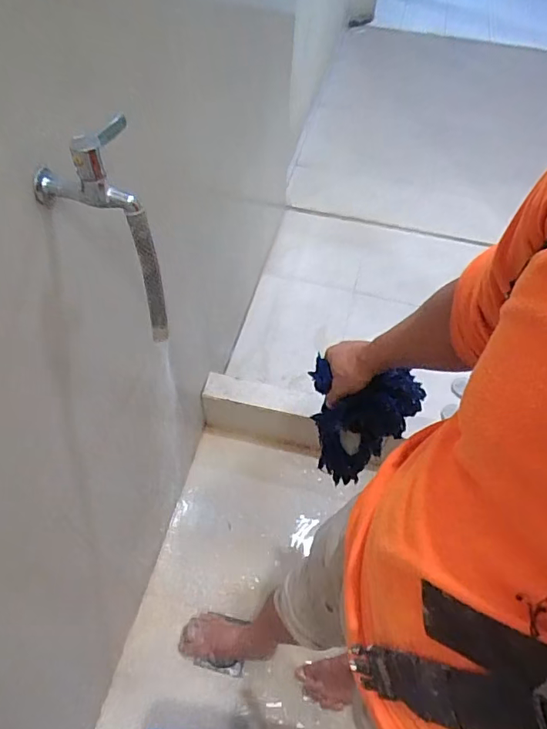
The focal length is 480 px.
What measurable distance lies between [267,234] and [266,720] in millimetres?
1619

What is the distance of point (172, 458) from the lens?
4.306 feet

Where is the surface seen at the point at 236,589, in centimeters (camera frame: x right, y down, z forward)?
(-9.2, 56.6, 122.0)

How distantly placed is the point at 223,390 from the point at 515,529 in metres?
1.115

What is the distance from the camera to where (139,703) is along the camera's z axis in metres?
1.053

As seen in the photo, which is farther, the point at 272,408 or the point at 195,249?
the point at 195,249

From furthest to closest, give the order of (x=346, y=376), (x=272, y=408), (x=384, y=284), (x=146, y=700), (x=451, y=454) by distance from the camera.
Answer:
1. (x=384, y=284)
2. (x=272, y=408)
3. (x=146, y=700)
4. (x=346, y=376)
5. (x=451, y=454)

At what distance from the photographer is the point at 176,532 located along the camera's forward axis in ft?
4.159

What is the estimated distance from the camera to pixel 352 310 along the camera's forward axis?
184.2 centimetres

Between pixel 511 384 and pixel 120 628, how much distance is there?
1.154 m

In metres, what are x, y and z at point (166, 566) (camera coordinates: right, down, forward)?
(-0.270, 0.508, 1.216)

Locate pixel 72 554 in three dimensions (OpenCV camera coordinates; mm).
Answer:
(-445, 421, 1074)

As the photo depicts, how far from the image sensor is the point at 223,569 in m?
1.243

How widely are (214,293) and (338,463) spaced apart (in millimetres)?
1339

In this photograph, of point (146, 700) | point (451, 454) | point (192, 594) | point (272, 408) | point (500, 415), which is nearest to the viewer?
point (500, 415)

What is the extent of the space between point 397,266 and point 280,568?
1.203 metres

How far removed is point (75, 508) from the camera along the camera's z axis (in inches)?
42.32

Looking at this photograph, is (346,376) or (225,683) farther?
(225,683)

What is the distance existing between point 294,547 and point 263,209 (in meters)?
1.284

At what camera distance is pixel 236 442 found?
1424 millimetres

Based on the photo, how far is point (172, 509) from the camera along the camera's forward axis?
128.2cm

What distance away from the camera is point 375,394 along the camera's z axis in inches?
28.69

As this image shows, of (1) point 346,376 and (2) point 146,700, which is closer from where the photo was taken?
(1) point 346,376
